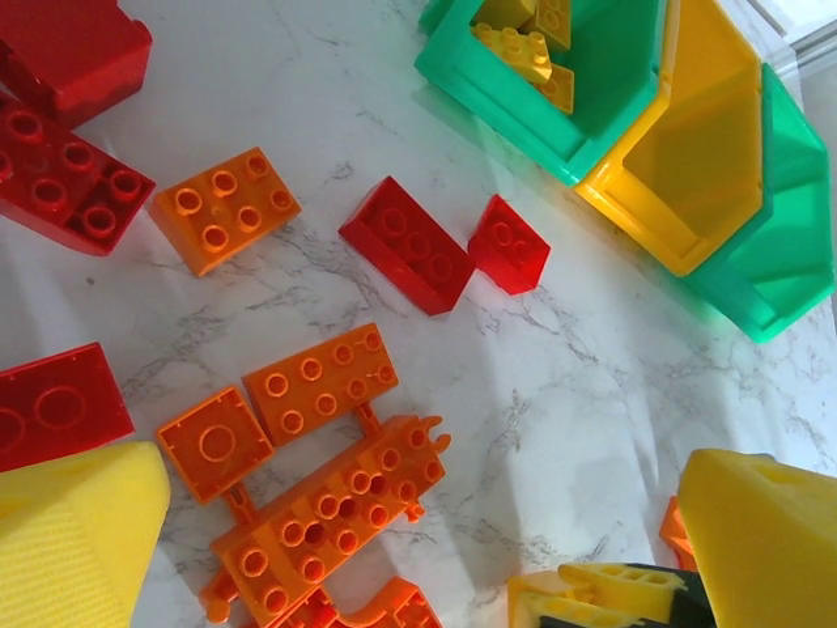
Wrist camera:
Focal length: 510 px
Comparing distances from the fingertips to the orange brick near (213, 215) and to the yellow-orange bin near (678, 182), the shorter one belongs to the orange brick.
Comparing distances from the fingertips to the red studded block near (390, 229) and to the yellow lego near (525, 52), the shorter one belongs to the red studded block.
